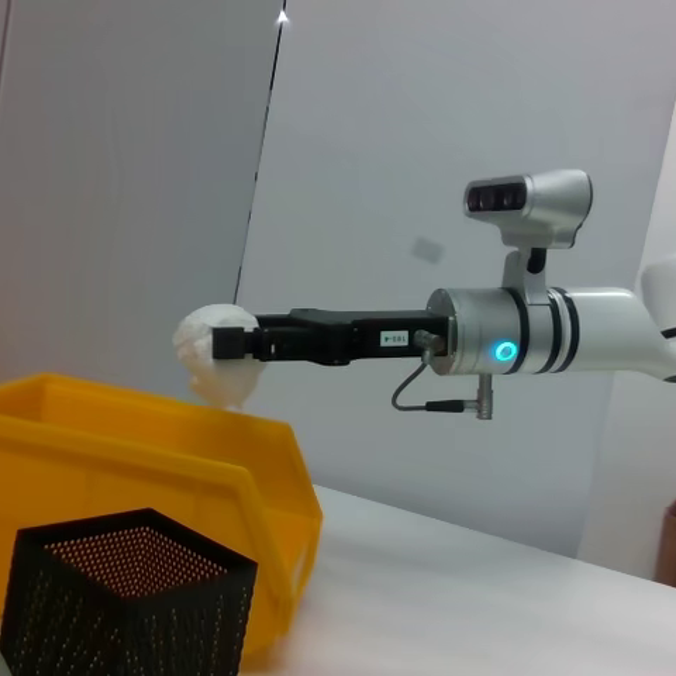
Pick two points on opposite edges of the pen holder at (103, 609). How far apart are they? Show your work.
True size ≈ 9.6 cm
Edge pixels: (7, 592), (251, 592)
Size in pixels = 251 - 7 = 244 px
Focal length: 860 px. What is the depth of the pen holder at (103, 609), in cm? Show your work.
Depth = focal length × true size / size in pixels = 860 × 9.6 / 244 = 33.8 cm
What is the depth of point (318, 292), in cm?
89.4
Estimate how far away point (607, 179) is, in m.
0.810
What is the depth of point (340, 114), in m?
0.878
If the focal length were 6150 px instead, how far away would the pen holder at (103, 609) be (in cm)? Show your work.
Depth = focal length × true size / size in pixels = 6150 × 9.6 / 244 = 242.0 cm
